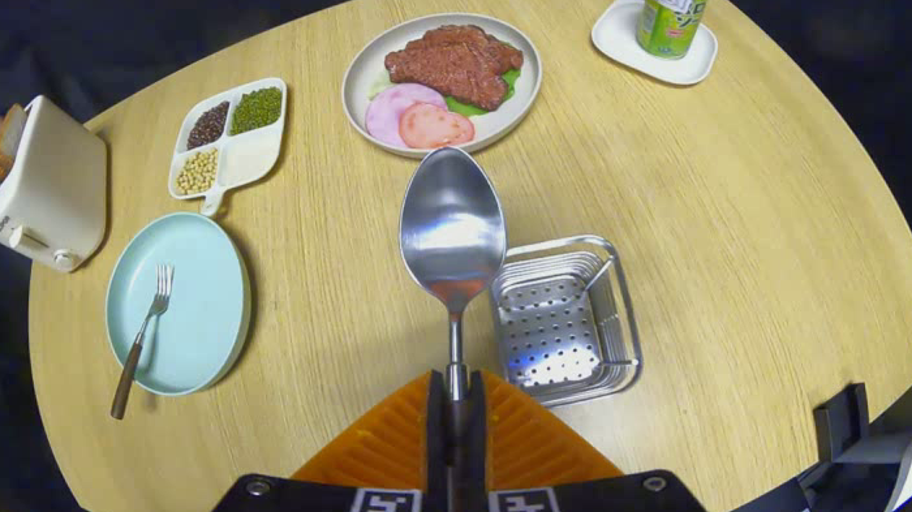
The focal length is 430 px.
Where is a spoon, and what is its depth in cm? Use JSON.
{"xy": [450, 210], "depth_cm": 16.4}
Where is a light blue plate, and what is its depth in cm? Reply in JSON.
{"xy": [194, 338], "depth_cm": 33.8}
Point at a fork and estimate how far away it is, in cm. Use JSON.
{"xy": [166, 272], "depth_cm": 37.5}
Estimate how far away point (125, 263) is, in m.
0.366
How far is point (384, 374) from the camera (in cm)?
30.9
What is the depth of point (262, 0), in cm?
58.8
